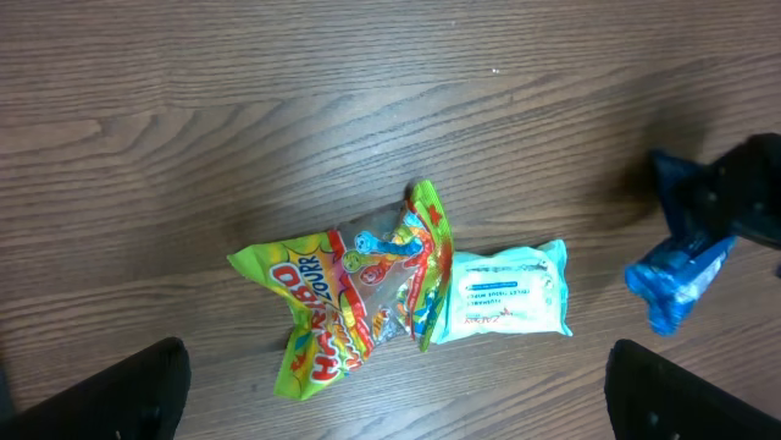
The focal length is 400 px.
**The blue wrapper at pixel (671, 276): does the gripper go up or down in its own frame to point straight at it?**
down

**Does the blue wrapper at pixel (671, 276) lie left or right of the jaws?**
right

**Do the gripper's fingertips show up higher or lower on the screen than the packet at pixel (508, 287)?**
lower

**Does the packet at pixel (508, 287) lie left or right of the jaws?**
right

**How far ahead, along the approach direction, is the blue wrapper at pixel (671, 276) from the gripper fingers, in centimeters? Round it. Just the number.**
18

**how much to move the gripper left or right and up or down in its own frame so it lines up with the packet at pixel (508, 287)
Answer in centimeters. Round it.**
10 right, 12 down

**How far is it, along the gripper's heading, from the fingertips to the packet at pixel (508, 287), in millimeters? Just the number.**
204

